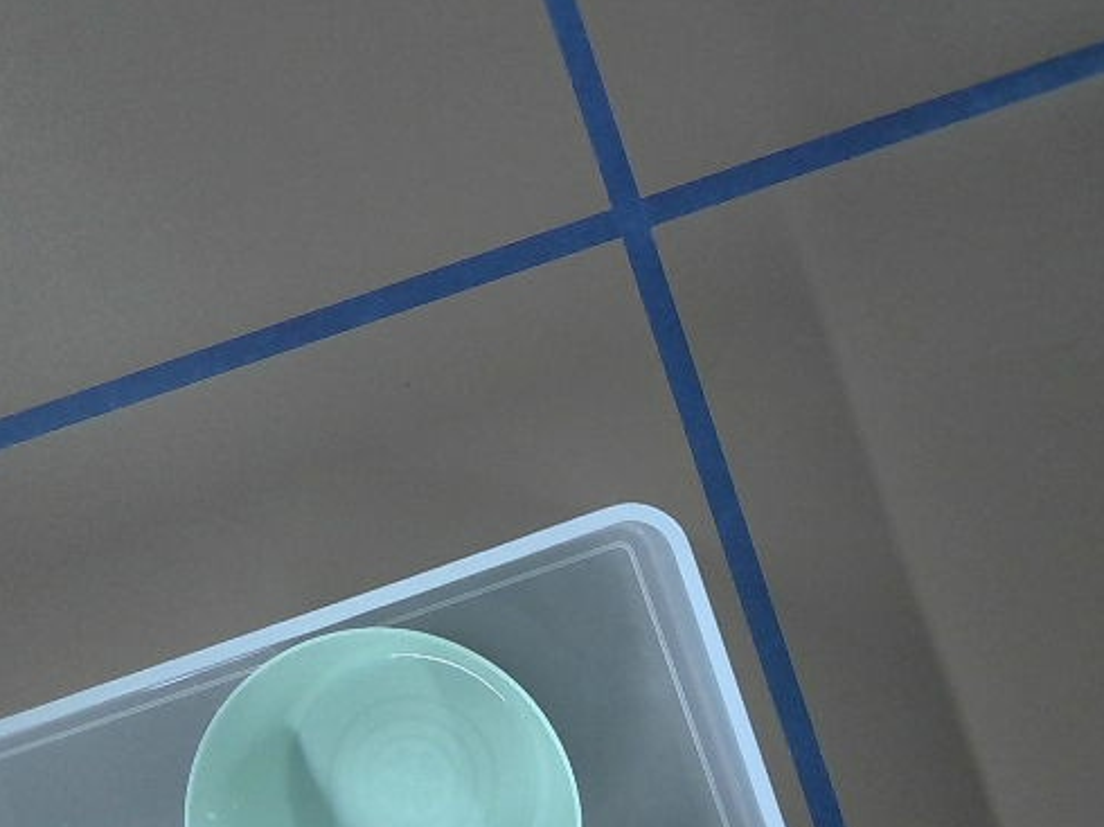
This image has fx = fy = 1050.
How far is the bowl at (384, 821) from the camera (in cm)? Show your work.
True size ≈ 12.3 cm
Edges: (185, 824), (582, 824)
Apparent size = 582 − 185 = 397 px
Depth = focal length × true size / apparent size = 1050 × 12.3 / 397 = 32.5 cm
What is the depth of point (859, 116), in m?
0.346
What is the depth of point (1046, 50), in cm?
34.2
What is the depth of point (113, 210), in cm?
35.9
